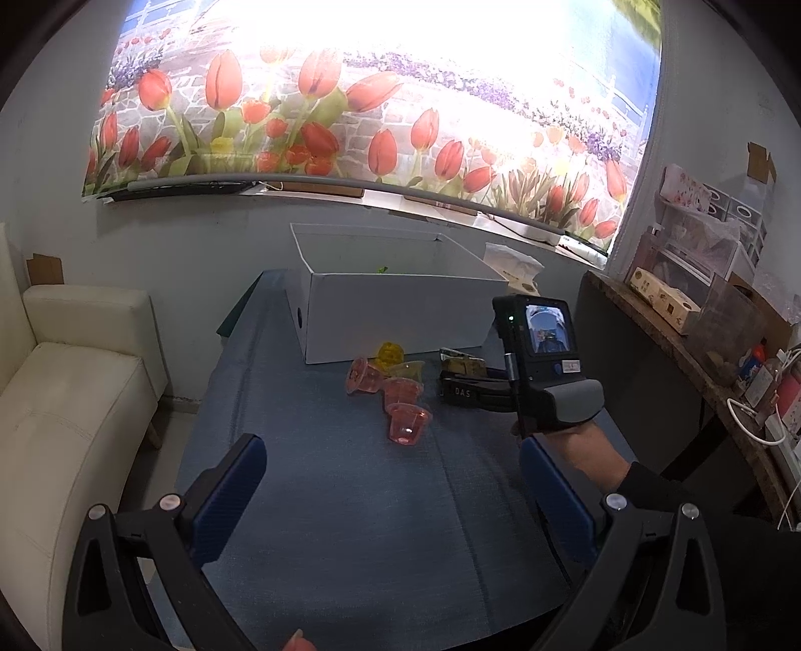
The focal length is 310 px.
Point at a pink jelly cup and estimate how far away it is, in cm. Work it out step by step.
Position in the image: (410, 419)
Opposite edges: (390, 415), (422, 432)
Size in the image = sqrt((422 - 390)^2 + (432 - 415)^2) = 36 px
Actual size ≈ 3.7 cm
Distance = focal length * actual size / size in the image = 310 * 3.7 / 36 = 31.9 cm
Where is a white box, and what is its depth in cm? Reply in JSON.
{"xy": [432, 299], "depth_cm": 38.7}
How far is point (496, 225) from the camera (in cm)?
79.5
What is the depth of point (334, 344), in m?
0.367
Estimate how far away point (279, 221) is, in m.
0.609
